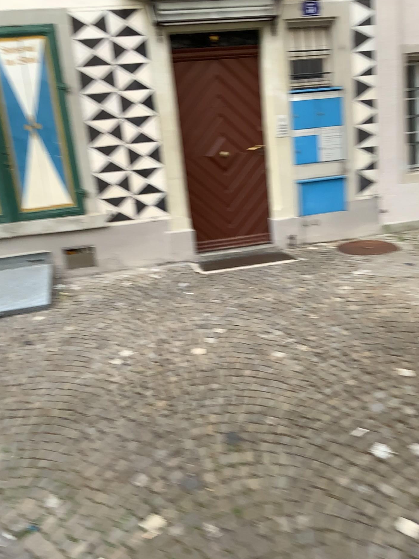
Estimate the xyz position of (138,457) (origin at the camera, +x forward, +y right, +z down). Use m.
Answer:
(2.36, -0.35, 0.87)

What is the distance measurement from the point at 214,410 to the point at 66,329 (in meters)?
1.89

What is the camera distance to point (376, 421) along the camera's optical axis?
2.41m

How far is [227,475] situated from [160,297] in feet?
8.23

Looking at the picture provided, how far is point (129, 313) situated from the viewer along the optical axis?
4.23m

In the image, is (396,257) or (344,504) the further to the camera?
(396,257)

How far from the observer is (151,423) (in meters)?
2.61

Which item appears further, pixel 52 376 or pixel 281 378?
pixel 52 376

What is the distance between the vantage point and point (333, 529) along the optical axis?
1.83 metres

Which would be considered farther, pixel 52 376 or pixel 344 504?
pixel 52 376

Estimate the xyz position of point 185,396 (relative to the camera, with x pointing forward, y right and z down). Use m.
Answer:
(2.82, -0.14, 0.69)

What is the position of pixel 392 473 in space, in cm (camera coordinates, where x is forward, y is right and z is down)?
(207, 79, 83)

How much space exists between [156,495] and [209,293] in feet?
8.21

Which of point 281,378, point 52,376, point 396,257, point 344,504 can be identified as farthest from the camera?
point 396,257

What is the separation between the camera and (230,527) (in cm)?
189

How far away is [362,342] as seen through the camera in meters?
3.20

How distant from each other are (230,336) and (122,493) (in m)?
1.58

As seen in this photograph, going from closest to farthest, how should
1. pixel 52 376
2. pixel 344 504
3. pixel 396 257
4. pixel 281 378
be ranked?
pixel 344 504
pixel 281 378
pixel 52 376
pixel 396 257

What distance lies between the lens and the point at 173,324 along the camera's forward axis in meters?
3.85

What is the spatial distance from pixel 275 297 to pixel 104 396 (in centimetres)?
181

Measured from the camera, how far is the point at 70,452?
2454mm

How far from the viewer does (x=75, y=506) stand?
2.10m

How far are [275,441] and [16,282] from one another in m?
3.49
